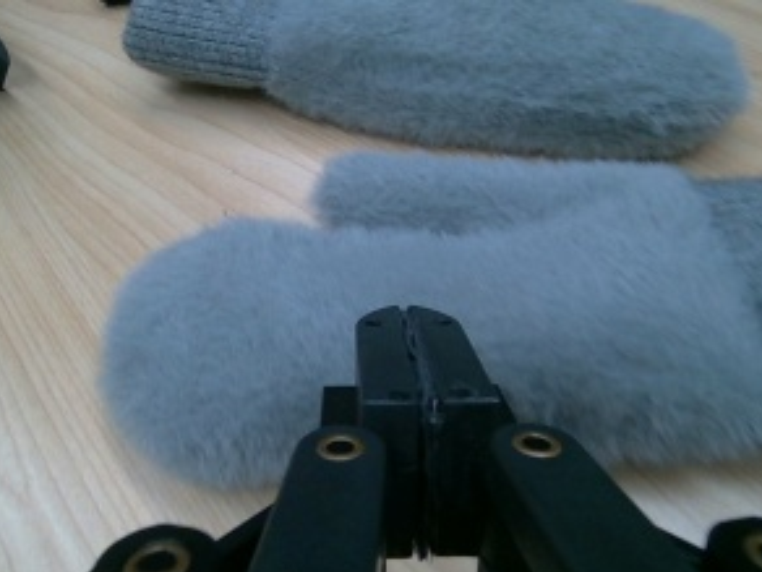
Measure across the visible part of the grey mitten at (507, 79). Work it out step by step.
True size ~ 20.3 cm
Opposite edges: (186, 79), (745, 79)
Size in the image = 745 - 186 = 559 px
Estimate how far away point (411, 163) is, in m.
0.19
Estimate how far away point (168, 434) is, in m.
0.13
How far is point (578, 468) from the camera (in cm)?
6.5
